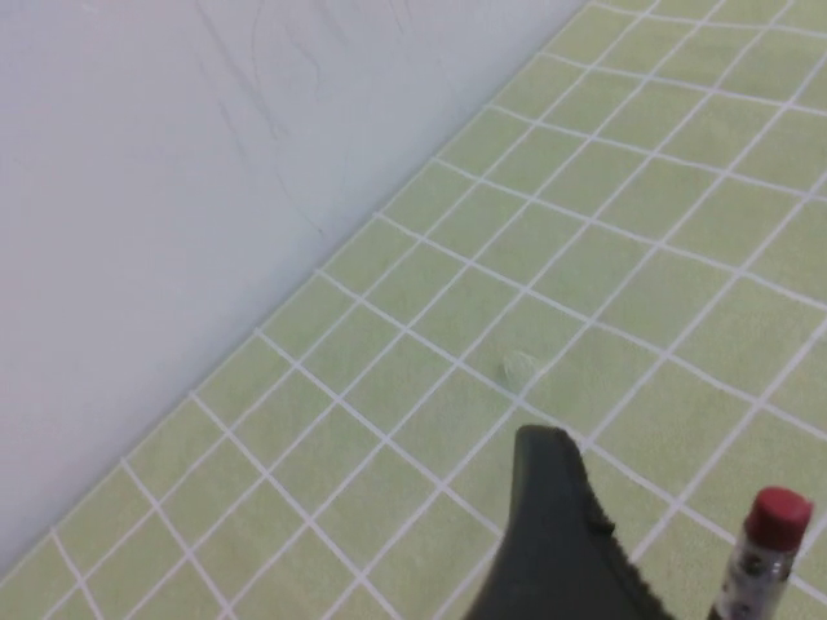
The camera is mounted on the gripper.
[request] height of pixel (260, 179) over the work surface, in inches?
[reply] 2.4 inches
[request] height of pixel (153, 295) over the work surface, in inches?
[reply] 2.2 inches
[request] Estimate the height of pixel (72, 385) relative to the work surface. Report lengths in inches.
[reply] 1.9 inches
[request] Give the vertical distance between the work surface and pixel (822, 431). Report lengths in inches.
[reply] 0.0 inches
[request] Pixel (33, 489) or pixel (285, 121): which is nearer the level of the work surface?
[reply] pixel (33, 489)
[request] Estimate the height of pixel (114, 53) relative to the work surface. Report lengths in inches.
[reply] 6.1 inches
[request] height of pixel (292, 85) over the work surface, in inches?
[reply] 3.5 inches
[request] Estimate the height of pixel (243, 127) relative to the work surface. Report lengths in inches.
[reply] 3.5 inches
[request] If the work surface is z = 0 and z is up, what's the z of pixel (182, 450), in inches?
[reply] 0.0 inches
